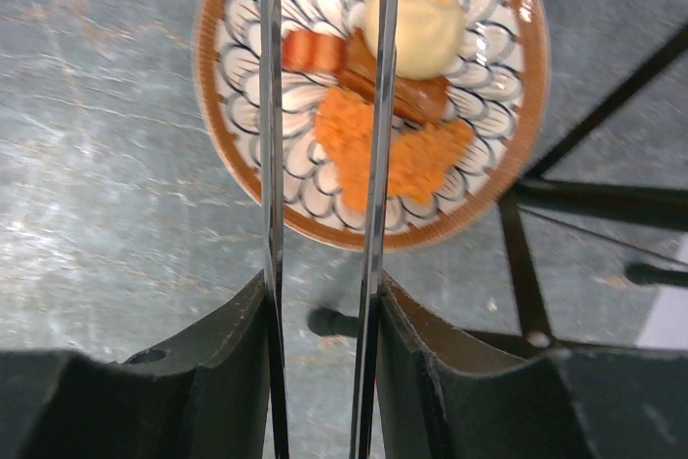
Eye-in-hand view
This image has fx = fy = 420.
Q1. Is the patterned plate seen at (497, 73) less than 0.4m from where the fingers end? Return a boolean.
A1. True

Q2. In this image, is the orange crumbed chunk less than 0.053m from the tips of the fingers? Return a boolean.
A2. False

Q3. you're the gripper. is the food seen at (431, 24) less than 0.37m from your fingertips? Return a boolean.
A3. True

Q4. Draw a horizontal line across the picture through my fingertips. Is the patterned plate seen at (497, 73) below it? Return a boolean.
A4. False

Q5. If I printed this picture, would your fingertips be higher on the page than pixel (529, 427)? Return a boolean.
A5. True

